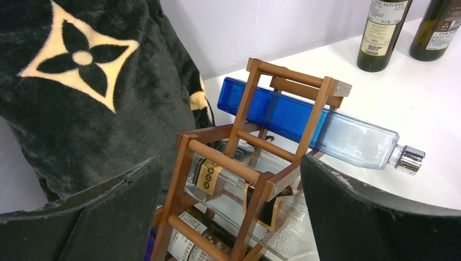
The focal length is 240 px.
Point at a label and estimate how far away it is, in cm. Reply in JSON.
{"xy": [378, 33], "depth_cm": 52.5}
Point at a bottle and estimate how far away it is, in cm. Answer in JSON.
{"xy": [388, 12], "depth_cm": 48.3}
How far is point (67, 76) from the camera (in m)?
0.315
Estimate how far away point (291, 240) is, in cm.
26.6
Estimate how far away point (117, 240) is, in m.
0.090
